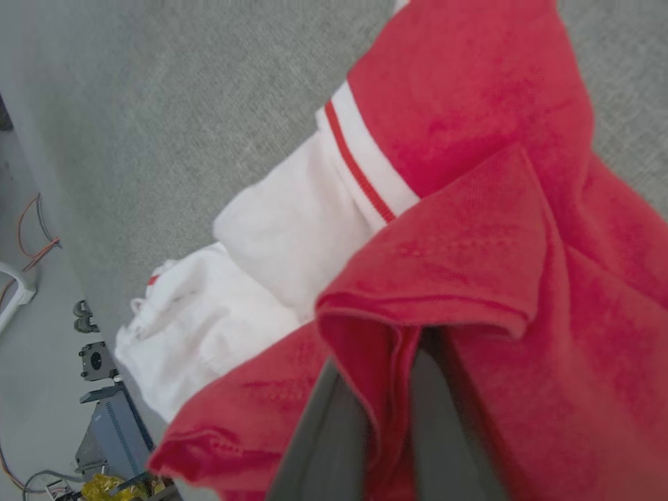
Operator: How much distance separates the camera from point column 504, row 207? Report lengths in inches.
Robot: 2.9
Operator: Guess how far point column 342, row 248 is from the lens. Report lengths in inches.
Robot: 3.9
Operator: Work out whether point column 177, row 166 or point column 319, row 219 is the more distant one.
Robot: point column 177, row 166
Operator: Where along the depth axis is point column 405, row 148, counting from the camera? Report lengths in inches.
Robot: 3.5
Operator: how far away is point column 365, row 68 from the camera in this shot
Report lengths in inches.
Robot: 3.6
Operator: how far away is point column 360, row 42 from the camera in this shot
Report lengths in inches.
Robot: 4.5
